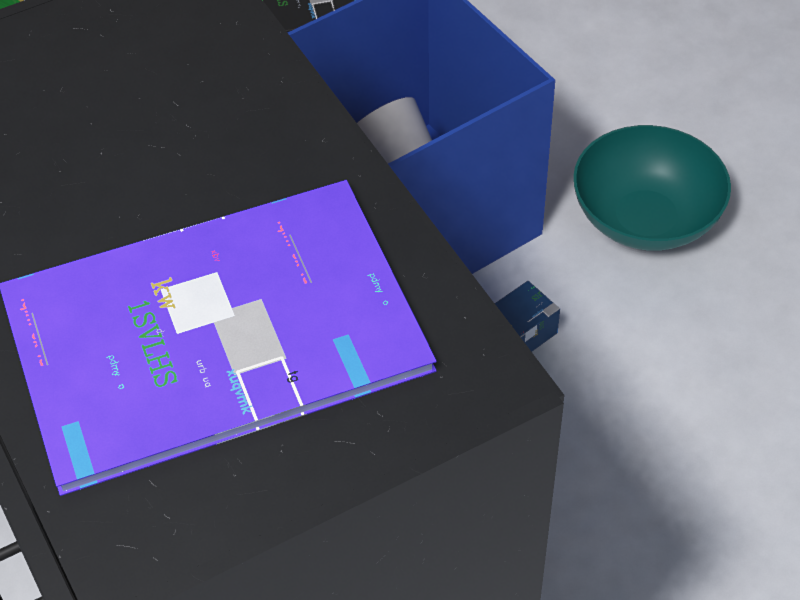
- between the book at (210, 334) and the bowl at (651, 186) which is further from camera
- In terms of distance to the camera, between the book at (210, 334) and the bowl at (651, 186) the larger belongs to the bowl.
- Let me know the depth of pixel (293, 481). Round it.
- The range from the camera to pixel (293, 481) is 31 inches.
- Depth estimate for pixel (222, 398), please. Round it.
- From the viewpoint of this photo, pixel (222, 398) is 32 inches away.
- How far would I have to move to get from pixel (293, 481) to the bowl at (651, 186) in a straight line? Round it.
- The straight-line distance between pixel (293, 481) and the bowl at (651, 186) is 35 inches.
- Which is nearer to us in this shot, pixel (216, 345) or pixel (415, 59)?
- Measured from the camera, the closer of pixel (216, 345) and pixel (415, 59) is pixel (216, 345).
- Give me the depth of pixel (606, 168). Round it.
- The depth of pixel (606, 168) is 62 inches.
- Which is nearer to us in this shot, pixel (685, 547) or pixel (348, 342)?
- Of pixel (685, 547) and pixel (348, 342), the lower depth value goes to pixel (348, 342).
